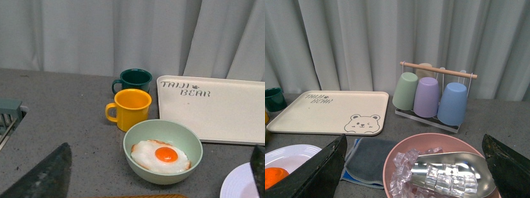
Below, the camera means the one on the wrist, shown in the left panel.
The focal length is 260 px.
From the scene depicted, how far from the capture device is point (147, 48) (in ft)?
2.31

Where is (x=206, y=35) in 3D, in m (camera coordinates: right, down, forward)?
(0.193, -0.166, 0.665)

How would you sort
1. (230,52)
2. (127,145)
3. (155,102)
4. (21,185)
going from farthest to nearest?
(230,52), (155,102), (127,145), (21,185)

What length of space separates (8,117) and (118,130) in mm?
274

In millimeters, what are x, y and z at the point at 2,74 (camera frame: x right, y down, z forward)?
(-381, -73, 752)

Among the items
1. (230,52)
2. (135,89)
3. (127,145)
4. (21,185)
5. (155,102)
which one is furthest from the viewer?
(230,52)

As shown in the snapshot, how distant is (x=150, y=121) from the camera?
0.49m

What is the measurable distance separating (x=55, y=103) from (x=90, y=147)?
0.19m

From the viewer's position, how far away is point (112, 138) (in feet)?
1.72

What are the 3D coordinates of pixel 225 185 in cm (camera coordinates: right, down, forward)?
(14.6, 13.5, 39.1)

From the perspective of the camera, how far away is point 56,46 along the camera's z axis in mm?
719

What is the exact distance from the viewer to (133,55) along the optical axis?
0.72 meters

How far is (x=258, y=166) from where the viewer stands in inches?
3.66

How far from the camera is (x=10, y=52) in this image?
73.8 cm

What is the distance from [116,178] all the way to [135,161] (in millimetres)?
45

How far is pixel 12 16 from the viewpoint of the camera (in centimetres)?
67.8

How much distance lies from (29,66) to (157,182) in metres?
0.56

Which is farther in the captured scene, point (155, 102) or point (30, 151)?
point (155, 102)

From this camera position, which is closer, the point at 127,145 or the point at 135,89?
the point at 127,145

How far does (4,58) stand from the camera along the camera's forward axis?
29.49 inches

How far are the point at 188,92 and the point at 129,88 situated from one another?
0.21 m

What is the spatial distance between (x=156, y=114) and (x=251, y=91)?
307 millimetres
